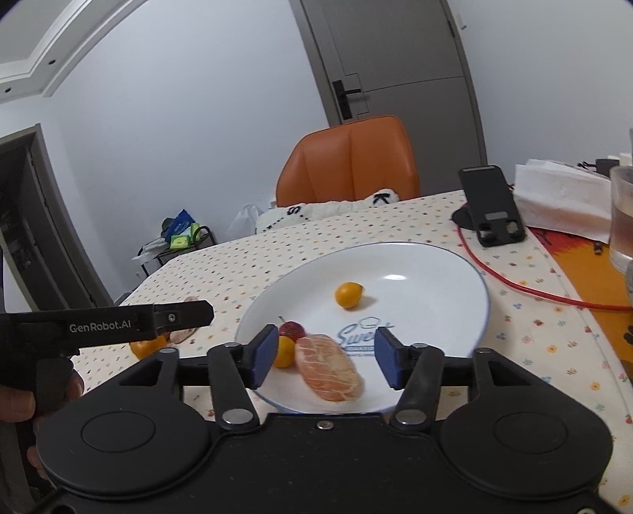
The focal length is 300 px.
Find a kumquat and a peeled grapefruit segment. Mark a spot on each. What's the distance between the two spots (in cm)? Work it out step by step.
Kumquat: at (349, 295), depth ≈ 27.4 cm
Peeled grapefruit segment: at (329, 366), depth ≈ 19.8 cm
Difference across the image ≈ 4.6 cm
Depth difference = 27.4 − 19.8 = 7.6 cm
Total distance = √(difference across the image² + depth difference²) = √(4.6² + 7.6²) = 8.9 cm
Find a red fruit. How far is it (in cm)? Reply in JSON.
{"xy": [291, 329], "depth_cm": 24.6}
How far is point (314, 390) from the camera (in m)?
0.19
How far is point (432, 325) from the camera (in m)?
0.22
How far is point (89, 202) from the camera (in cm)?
202.2
